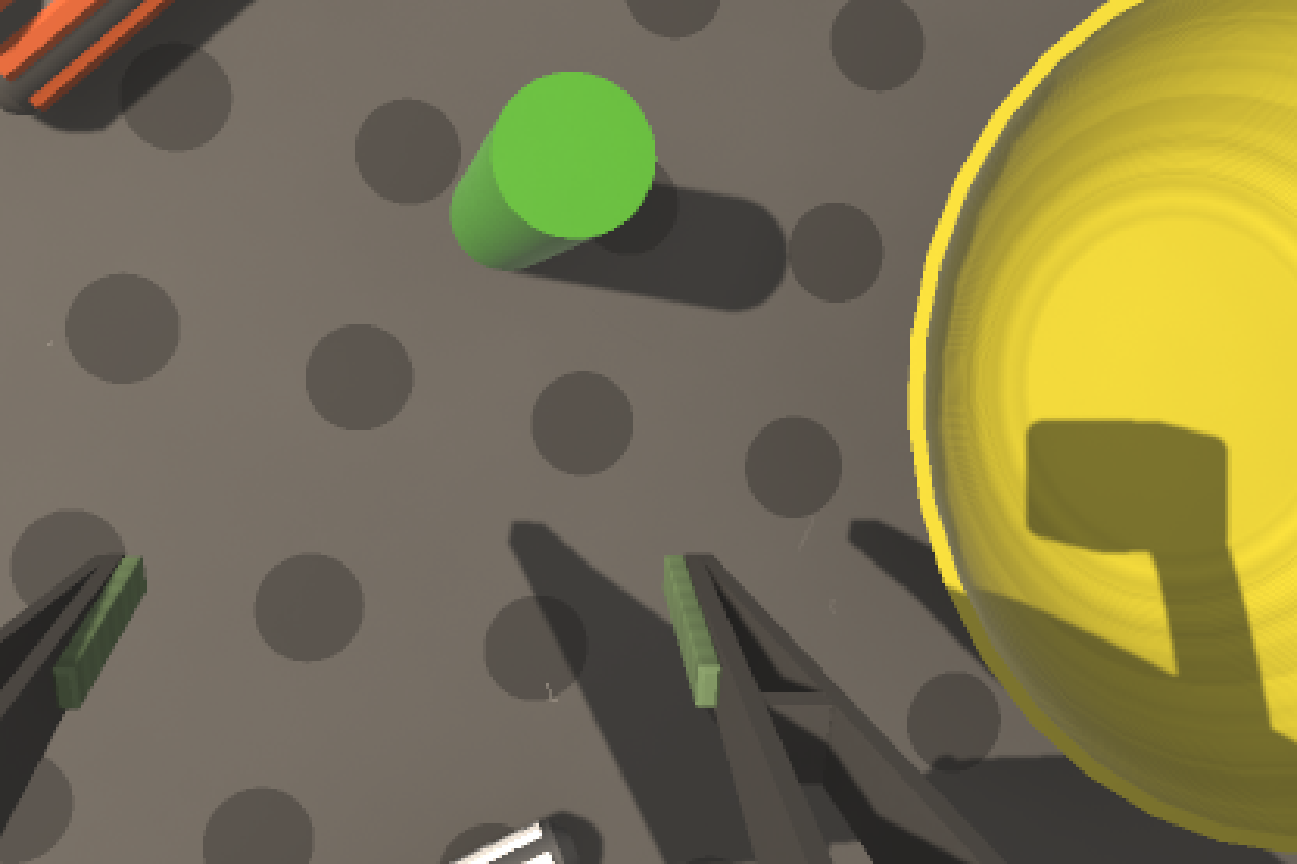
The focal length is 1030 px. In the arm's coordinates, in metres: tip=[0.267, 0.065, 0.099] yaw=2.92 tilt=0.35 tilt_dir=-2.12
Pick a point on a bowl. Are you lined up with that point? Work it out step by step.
Bowl: pixel (1133, 397)
Spot straight below the gripper: (387, 469)
Gap right in the picture ≈ 0.170 m
Gap up in the picture ≈ 0.015 m
Picture right, in the arm's axes = (cos(yaw), sin(yaw)) = (cos(2.92), sin(2.92)) = (-0.976, 0.220)
Picture up, in the arm's axes = (-sin(yaw), cos(yaw)) = (-0.220, -0.976)
Move = gap right × picture right + gap up × picture up = 0.170 × (-0.976, 0.220) + 0.015 × (-0.220, -0.976) = (-0.169, 0.023) m
Target = tip + move = (0.267, 0.065) + (-0.169, 0.023) = (0.098, 0.088) m
Length of the move = √((-0.169)² + 0.023²) = 0.171 m
Lined up (within 0.02 m)? 0.171 ≥ 0.02, so no
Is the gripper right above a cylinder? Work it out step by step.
Cylinder: pixel (553, 173)
Spot straight below the gripper: (387, 469)
Gap right in the picture ≈ 0.022 m
Gap up in the picture ≈ 0.052 m
Picture right, in the arm's axes = (cos(yaw), sin(yaw)) = (cos(2.92), sin(2.92)) = (-0.976, 0.220)
Picture up, in the arm's axes = (-sin(yaw), cos(yaw)) = (-0.220, -0.976)
Move = gap right × picture right + gap up × picture up = 0.022 × (-0.976, 0.220) + 0.052 × (-0.220, -0.976) = (-0.033, -0.046) m
Target = tip + move = (0.267, 0.065) + (-0.033, -0.046) = (0.234, 0.019) m
Length of the move = √((-0.033)² + (-0.046)²) = 0.057 m
Lined up (within 0.02 m)? 0.057 ≥ 0.02, so no
